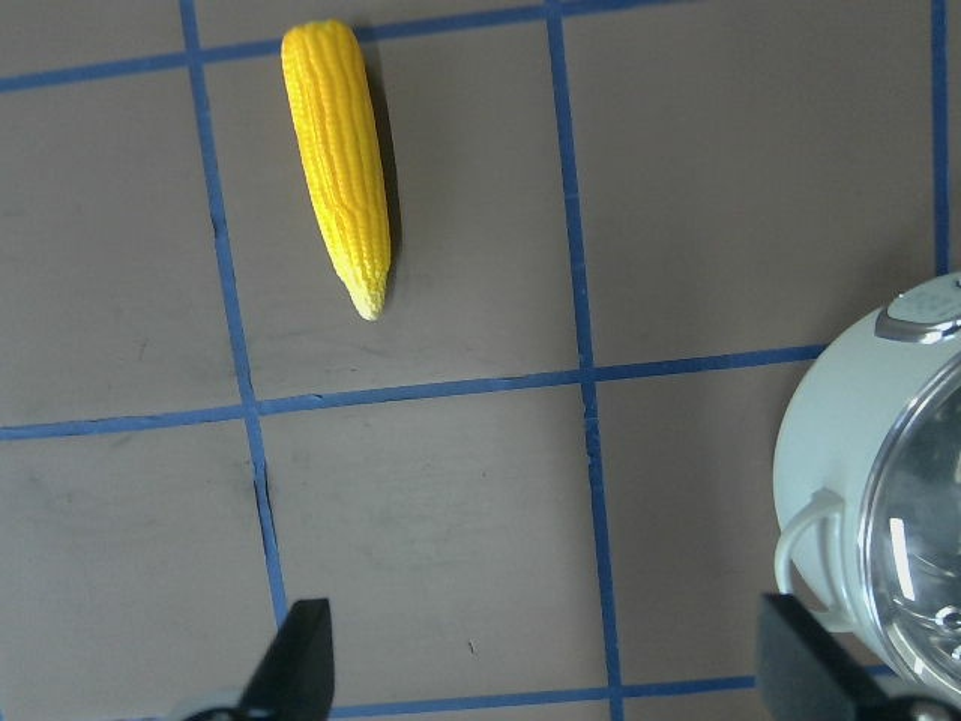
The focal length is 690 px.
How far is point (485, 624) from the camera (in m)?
0.488
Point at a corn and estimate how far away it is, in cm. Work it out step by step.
Location: (332, 111)
Edge pixels: (307, 178), (381, 163)
Size in the image = √((381 − 307)² + (178 − 163)²) = 76 px
True size ≈ 4.5 cm
Depth = focal length × true size ÷ size in the image = 690 × 4.5 ÷ 76 = 40.9 cm
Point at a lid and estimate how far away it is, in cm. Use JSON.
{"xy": [925, 589], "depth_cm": 34.2}
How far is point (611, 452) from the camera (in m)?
0.468
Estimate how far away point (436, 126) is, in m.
0.447
